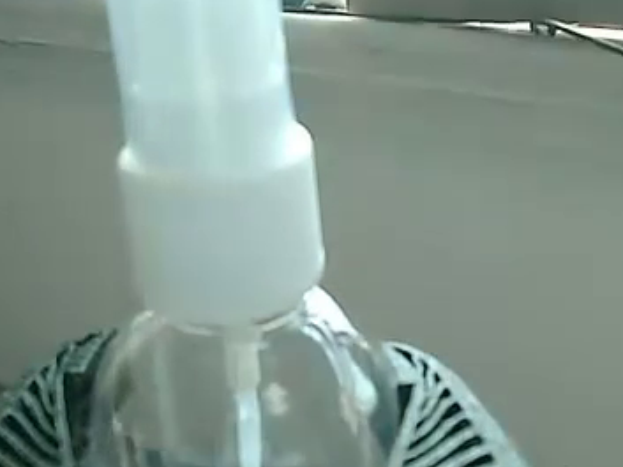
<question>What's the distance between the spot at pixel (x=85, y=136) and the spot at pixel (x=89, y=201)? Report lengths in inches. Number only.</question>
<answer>1.6</answer>
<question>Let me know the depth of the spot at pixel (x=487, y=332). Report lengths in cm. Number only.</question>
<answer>42.3</answer>
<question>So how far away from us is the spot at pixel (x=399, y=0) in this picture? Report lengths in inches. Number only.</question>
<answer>14.7</answer>
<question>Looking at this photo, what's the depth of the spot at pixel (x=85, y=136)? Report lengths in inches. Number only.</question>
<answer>18.9</answer>
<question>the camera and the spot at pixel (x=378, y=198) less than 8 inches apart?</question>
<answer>nope</answer>
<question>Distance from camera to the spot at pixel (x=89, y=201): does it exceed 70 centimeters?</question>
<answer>nope</answer>
